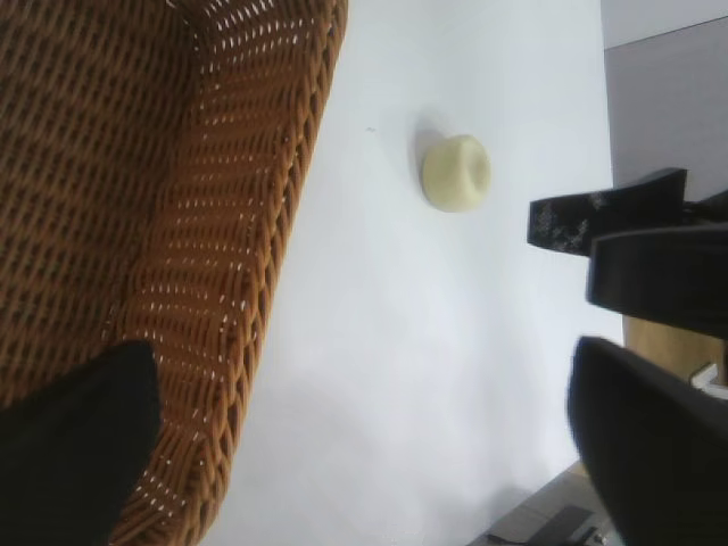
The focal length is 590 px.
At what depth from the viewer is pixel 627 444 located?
102 mm

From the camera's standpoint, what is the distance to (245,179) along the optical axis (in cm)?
26.5

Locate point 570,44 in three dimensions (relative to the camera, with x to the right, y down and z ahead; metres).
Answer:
(0.203, -0.216, 0.601)

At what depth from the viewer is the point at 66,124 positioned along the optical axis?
0.869 feet

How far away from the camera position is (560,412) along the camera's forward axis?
599 mm

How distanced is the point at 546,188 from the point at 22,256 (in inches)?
18.16

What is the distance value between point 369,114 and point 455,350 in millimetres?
204

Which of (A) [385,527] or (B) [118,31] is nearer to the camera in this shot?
(B) [118,31]

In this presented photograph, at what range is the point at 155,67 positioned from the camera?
29.1 centimetres

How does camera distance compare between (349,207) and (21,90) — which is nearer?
(21,90)

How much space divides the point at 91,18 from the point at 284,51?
8.7 cm

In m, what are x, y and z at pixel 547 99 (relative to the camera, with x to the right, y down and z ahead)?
(0.172, -0.154, 0.574)

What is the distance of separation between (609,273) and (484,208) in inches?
13.35

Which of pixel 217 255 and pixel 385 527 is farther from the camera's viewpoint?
pixel 385 527

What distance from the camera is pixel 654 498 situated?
9.4 centimetres

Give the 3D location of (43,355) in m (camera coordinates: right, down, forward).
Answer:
(-0.143, 0.043, 0.259)

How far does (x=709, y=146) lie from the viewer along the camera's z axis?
3.093 feet

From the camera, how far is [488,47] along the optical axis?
0.509 meters

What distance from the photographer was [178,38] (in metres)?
0.297

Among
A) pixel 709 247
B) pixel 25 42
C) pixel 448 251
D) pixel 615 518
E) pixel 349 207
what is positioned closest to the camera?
pixel 615 518

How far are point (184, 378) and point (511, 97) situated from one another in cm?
40.0

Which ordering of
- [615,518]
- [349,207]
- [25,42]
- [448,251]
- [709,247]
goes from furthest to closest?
1. [448,251]
2. [349,207]
3. [25,42]
4. [709,247]
5. [615,518]

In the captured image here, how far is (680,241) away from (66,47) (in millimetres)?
258
